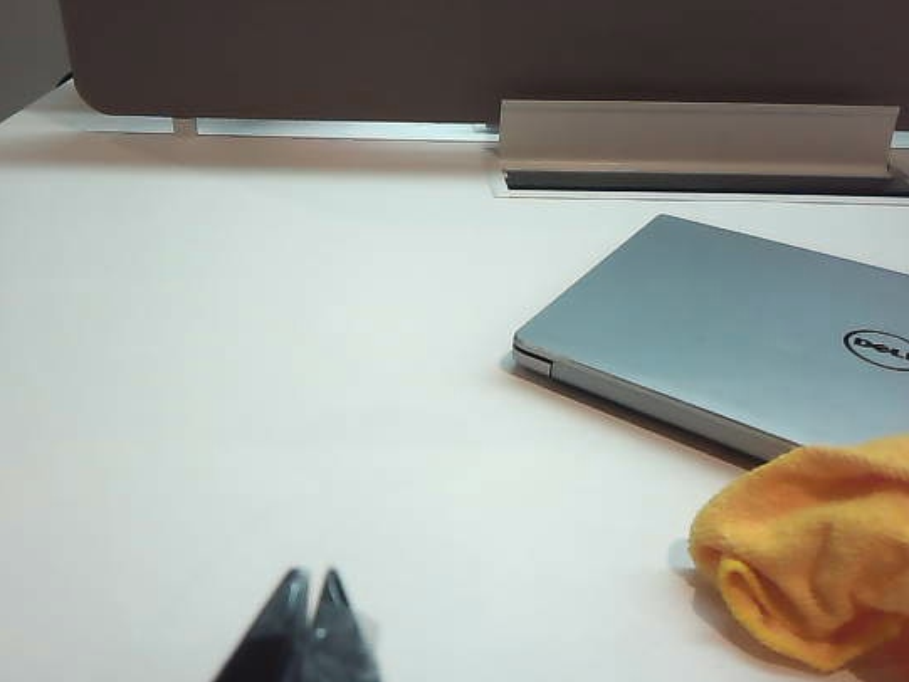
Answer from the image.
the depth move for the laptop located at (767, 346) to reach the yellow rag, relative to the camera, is closer
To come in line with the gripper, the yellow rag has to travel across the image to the left.
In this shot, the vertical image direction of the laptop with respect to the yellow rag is up.
